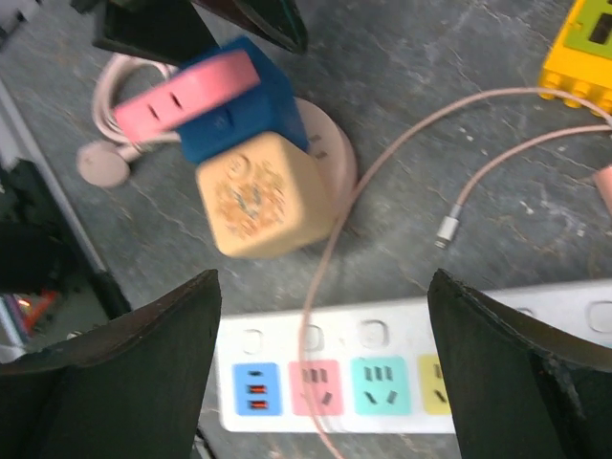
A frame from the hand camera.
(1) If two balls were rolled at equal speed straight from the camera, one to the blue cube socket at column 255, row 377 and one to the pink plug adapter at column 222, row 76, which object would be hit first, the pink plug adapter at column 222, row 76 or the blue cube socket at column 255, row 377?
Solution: The pink plug adapter
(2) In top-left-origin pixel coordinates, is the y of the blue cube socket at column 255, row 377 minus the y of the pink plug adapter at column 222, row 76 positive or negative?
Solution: Positive
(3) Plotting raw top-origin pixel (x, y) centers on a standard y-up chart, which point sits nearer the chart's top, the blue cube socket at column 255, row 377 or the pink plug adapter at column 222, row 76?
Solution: The blue cube socket
